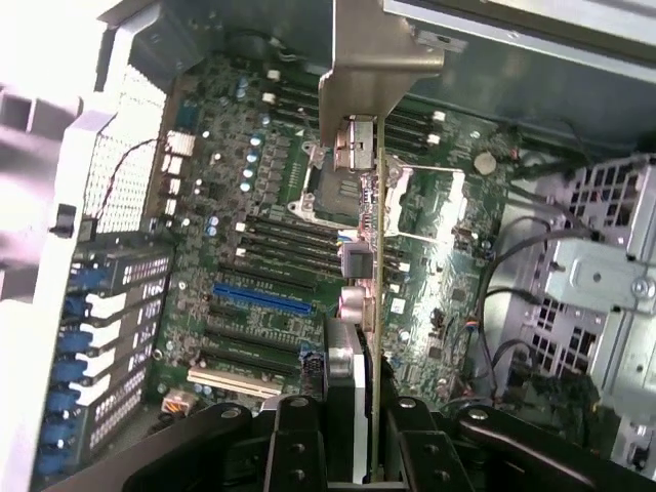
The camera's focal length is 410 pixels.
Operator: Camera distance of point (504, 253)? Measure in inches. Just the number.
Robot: 13.5
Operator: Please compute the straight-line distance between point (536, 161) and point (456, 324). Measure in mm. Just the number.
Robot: 173
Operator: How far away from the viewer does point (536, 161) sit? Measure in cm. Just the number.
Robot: 38.2
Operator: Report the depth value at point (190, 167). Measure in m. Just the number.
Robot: 0.361
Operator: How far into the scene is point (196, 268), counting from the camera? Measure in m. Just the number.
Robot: 0.370
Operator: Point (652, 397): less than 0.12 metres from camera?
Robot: No
